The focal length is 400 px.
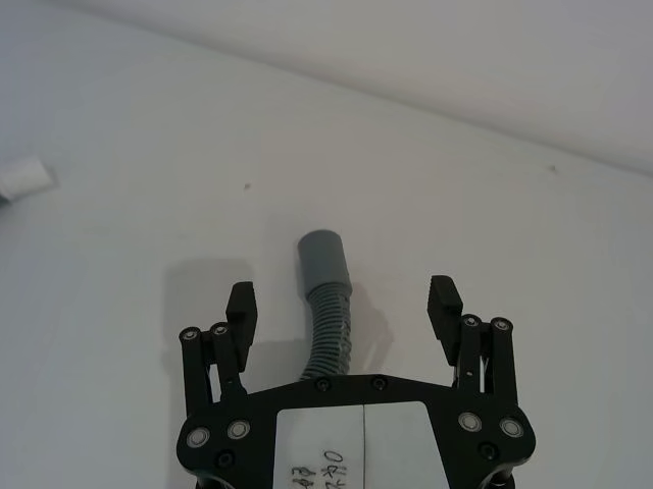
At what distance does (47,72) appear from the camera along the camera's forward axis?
301 mm

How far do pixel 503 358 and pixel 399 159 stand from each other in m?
0.192

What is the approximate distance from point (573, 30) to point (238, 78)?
0.250m

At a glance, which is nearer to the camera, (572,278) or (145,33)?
(572,278)

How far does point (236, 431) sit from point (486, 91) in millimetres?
318

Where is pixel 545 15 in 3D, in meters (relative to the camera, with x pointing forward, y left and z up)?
(0.272, -0.149, 0.157)

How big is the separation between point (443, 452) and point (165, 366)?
14.5 centimetres

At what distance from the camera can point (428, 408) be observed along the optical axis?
0.354 ft

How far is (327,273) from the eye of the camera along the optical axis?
0.209m

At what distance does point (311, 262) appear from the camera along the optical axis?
0.217 meters

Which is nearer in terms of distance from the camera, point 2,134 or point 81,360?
point 81,360

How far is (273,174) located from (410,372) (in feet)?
0.511

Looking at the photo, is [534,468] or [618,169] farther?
[618,169]

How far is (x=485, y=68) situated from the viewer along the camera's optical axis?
312mm

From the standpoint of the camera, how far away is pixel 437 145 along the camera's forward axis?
1.020ft

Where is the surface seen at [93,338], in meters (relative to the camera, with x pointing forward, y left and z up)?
(0.197, 0.117, -0.047)

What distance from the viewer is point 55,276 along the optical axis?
21.3cm

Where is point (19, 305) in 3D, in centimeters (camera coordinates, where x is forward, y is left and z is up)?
(20.1, 15.7, -3.1)

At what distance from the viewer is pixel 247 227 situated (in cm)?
24.7

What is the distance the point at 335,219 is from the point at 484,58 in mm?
179

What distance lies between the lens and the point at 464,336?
143 mm
